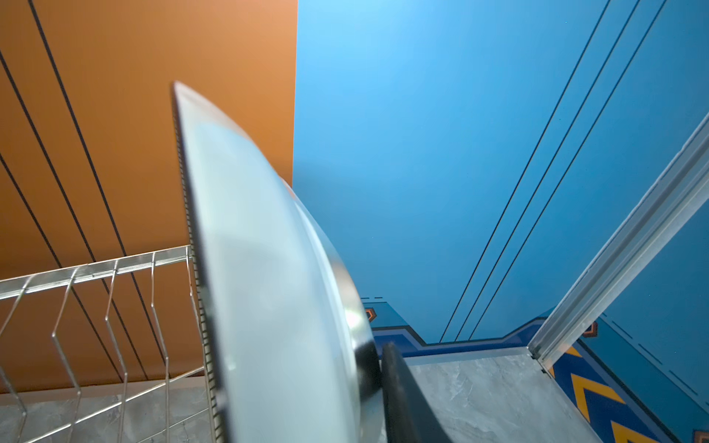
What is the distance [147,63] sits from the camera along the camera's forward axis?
0.732 feet

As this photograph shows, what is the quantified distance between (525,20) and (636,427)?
659mm

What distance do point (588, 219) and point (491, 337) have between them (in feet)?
0.992

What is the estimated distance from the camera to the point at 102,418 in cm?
36.8

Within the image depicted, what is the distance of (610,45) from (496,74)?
139 mm

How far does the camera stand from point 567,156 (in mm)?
353

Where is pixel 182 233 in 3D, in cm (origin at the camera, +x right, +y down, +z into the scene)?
(-20.4, 2.2, 31.2)

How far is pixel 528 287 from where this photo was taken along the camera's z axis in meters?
0.495

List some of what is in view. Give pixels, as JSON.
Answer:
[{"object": "striped plate", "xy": [269, 287]}]

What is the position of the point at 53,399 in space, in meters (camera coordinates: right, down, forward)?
(-0.445, 0.265, 0.379)

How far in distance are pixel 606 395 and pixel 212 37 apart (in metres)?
0.829

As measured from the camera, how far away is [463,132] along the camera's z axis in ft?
1.010

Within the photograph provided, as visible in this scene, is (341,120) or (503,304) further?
(503,304)

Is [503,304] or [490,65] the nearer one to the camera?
[490,65]

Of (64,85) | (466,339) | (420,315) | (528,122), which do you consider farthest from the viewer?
(466,339)

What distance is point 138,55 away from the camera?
219 millimetres

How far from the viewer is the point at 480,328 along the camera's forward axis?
54.0cm

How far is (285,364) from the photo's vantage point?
0.062 meters
